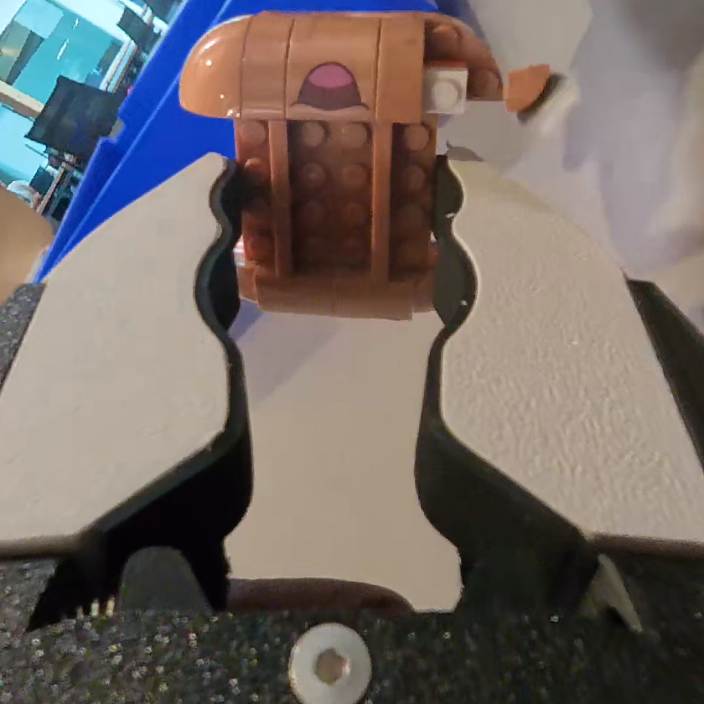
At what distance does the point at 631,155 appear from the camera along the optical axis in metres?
0.186

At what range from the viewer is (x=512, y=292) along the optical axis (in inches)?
3.60

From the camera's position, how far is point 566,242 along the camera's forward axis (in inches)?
3.94

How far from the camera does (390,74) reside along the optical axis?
0.359ft

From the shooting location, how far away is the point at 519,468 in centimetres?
7.3

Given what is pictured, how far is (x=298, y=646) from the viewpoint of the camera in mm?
58

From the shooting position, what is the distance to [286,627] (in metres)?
0.059
